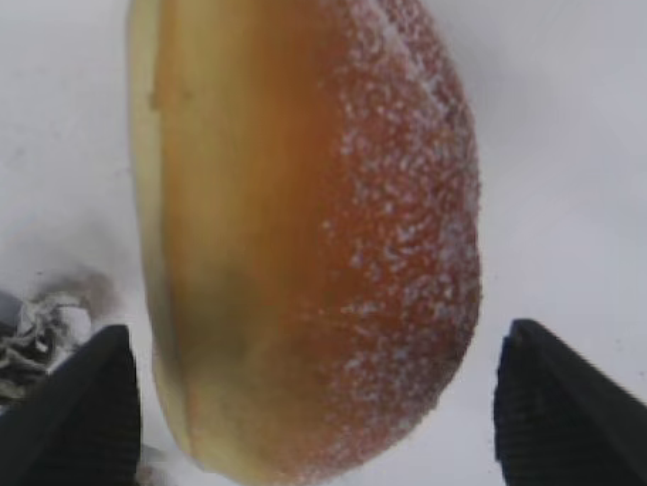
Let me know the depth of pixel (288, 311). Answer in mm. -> 104
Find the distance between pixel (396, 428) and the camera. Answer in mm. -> 122
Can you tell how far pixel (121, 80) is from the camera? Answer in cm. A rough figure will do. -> 15
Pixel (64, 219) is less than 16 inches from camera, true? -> Yes.
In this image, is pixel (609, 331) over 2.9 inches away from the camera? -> Yes.
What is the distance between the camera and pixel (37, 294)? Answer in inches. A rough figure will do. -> 7
